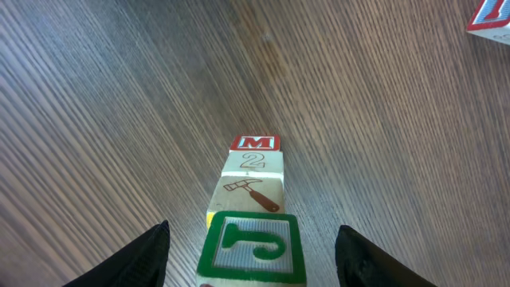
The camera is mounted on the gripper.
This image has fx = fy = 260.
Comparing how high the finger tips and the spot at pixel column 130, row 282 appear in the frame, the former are higher.
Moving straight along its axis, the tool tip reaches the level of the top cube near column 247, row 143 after 0.079 m.
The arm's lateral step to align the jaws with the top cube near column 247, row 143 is 0.004 m to the left.
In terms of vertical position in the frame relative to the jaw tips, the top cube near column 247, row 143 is further up.
